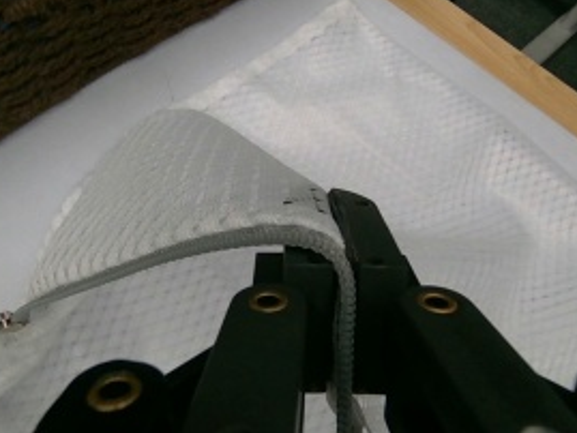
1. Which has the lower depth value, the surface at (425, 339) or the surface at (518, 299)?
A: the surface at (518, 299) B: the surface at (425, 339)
B
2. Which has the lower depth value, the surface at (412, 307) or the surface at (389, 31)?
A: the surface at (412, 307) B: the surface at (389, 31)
A
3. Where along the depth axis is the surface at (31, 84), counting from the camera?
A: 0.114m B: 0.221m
B
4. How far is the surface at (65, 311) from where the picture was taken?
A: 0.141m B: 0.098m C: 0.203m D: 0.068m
C
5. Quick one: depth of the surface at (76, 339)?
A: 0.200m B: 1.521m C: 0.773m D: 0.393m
A
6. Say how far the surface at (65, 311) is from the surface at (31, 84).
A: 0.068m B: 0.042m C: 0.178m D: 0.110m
D
